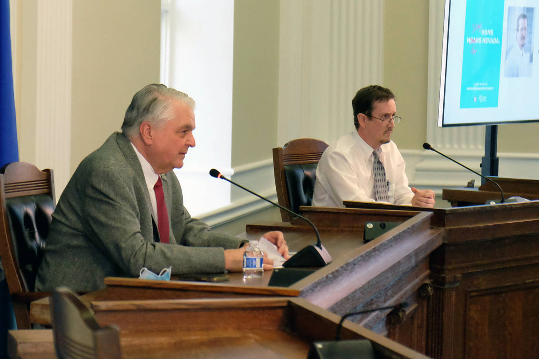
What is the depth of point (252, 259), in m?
3.88
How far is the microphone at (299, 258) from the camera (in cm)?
388.8
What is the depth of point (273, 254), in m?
4.03
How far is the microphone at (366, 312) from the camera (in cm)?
310.9
